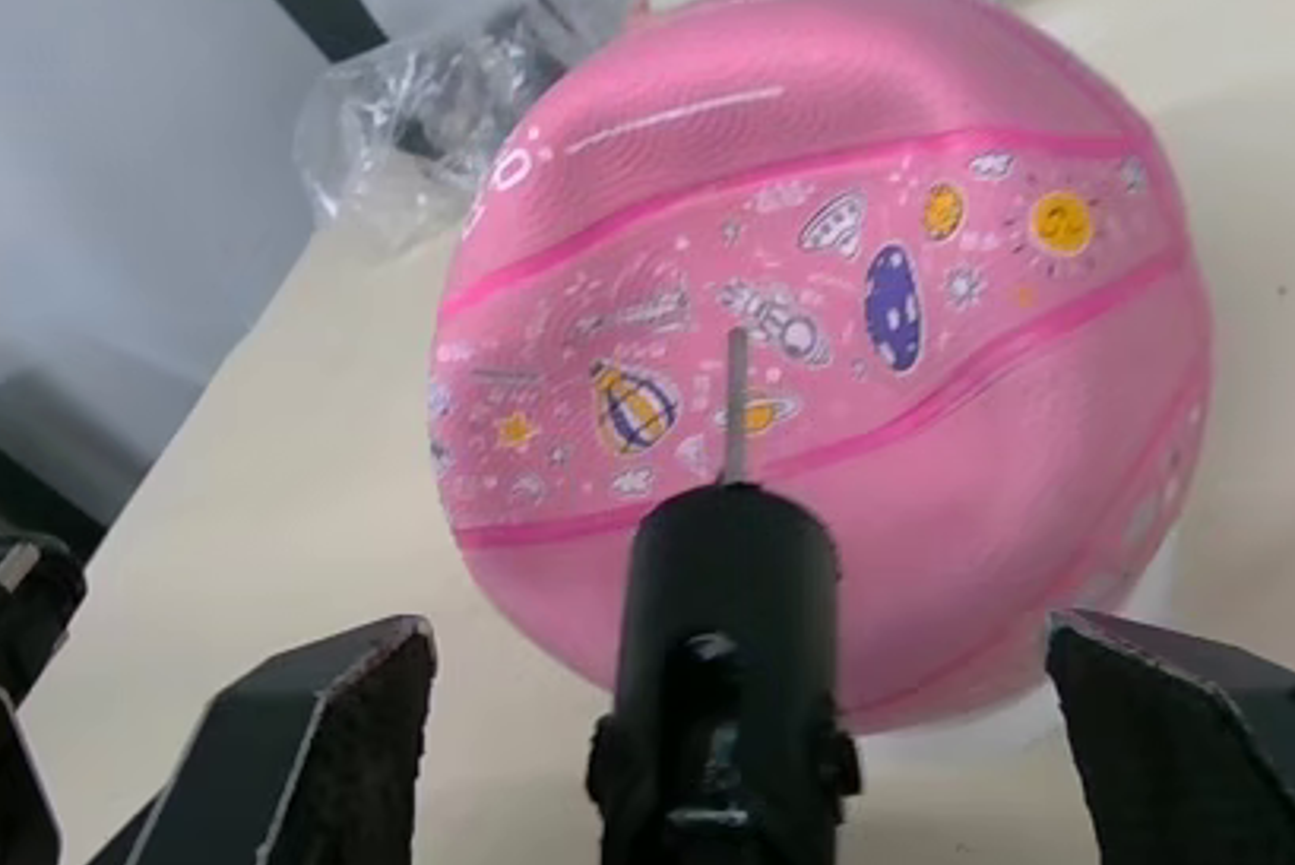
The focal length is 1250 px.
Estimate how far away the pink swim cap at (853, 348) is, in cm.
25.4
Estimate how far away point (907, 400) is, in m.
0.237
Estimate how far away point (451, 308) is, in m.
0.275
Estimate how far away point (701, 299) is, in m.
0.260
